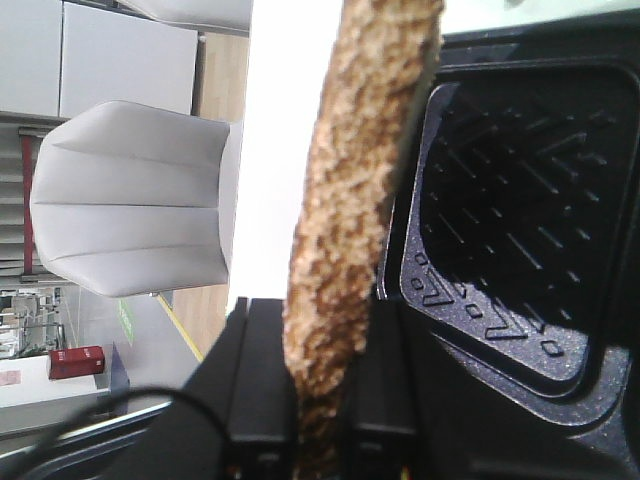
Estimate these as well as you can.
Depth comparison of pixel column 159, row 124 and pixel column 296, row 421: the farther is pixel column 159, row 124.
From the viewpoint of this photo, pixel column 78, row 199 is 127 cm away.
As the crow flies, pixel column 296, row 421 to pixel column 339, row 150 is 4 cm.
